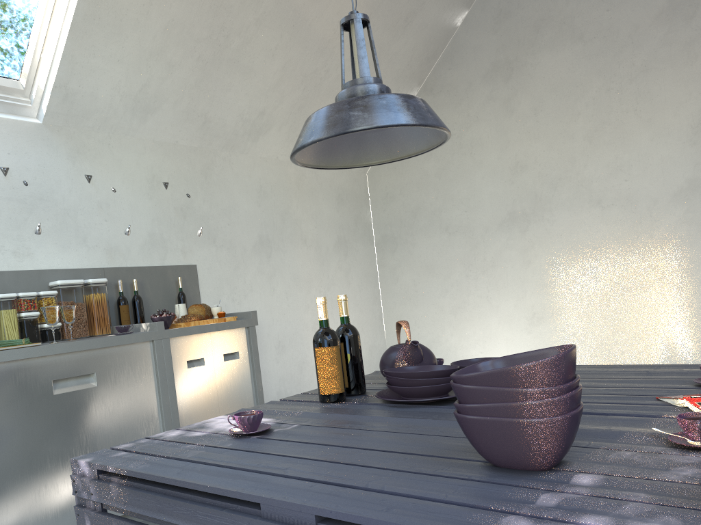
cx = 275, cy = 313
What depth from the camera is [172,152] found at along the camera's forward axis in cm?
431

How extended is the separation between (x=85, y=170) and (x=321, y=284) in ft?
7.88

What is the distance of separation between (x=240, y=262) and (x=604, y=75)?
317 centimetres

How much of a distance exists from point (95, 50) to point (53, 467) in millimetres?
2350

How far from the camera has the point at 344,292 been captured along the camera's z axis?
5.71m

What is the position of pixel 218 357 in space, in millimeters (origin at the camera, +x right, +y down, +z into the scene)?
(-366, 279, 3765)

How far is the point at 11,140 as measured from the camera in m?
3.45

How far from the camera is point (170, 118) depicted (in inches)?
163

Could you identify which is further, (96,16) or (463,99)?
(463,99)

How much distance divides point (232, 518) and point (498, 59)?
5.17 meters

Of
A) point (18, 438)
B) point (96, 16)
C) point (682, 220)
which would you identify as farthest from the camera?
point (682, 220)

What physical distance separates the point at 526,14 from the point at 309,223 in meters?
2.48

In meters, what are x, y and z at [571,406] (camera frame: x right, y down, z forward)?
(0.50, 0.16, 1.01)

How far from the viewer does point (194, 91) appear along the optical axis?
13.5 feet

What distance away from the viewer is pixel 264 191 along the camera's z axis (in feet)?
16.4

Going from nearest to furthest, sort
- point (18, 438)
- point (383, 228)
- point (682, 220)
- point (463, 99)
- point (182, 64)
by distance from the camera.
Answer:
1. point (18, 438)
2. point (182, 64)
3. point (682, 220)
4. point (463, 99)
5. point (383, 228)

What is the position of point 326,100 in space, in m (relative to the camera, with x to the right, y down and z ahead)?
(0.43, -1.77, 4.99)

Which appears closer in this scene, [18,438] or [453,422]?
[453,422]

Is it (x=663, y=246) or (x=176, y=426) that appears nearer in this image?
(x=176, y=426)

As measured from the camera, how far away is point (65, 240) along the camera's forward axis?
3.65 m

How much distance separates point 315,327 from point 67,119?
2672mm

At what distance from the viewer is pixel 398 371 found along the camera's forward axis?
1.93 metres

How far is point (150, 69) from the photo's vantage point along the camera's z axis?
149 inches
